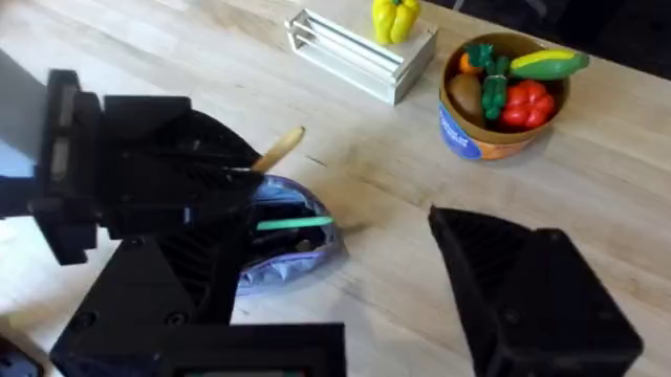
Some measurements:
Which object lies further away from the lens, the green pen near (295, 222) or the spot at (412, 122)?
the spot at (412, 122)
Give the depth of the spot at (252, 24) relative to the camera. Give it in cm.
approx. 61.8 centimeters
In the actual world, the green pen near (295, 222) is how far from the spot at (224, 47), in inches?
approx. 13.5 inches
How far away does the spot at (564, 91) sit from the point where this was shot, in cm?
approx. 42.1 centimeters
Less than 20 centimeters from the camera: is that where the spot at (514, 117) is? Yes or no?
no
